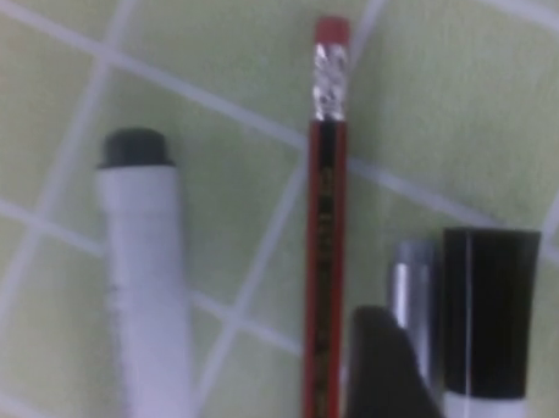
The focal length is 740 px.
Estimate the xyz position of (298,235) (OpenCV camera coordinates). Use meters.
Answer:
(0.004, 0.006, 0.157)

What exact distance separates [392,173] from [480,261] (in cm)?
2.6

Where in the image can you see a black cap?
[491,321]

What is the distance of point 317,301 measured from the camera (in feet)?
0.50

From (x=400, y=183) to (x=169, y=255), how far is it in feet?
0.16

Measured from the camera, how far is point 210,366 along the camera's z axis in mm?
161

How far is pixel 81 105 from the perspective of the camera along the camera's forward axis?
163mm

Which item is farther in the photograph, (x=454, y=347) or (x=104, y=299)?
(x=104, y=299)

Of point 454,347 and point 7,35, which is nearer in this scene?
point 454,347

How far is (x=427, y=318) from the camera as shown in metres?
0.15

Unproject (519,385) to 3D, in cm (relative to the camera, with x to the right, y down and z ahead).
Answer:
(4.4, 3.3, 14.0)

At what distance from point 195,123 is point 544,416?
0.306 ft

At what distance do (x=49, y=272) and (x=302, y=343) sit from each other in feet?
0.20

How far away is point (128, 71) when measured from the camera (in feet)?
0.53

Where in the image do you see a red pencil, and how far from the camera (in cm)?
(327, 284), 15.1 cm

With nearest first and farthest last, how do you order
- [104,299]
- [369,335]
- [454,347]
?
[369,335] → [454,347] → [104,299]

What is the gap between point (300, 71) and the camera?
0.511 ft

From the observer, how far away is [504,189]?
0.496ft

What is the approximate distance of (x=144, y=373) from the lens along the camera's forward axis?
0.15m
